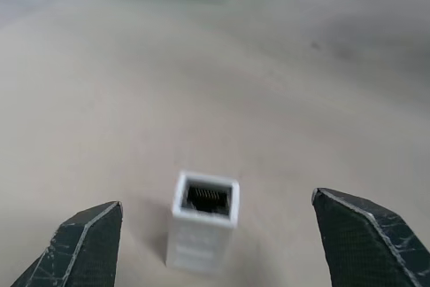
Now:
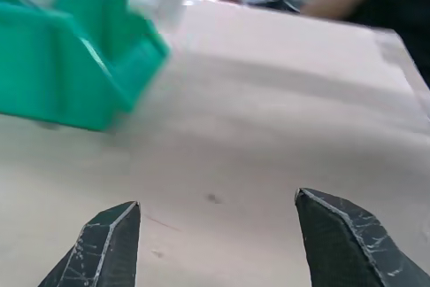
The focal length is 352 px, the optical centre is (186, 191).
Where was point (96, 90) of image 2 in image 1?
out of view
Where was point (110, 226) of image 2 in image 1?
on the gripper
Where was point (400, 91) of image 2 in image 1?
out of view
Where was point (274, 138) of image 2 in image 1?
[375, 10]
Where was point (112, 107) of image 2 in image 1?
out of view
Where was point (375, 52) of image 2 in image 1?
out of view
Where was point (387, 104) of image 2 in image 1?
out of view
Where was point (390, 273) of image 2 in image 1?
on the gripper
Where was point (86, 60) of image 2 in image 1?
out of view
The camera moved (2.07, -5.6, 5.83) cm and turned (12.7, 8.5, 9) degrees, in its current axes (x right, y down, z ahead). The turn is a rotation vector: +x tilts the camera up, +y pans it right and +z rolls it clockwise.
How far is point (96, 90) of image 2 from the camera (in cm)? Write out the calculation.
Same point in image 1: out of view, so can't triangulate
Estimated depth ≈ 22.5 cm
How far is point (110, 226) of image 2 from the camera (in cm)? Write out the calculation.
Same point in image 1: it moves with the camera, so can't triangulate
Estimated depth ≈ 7.7 cm
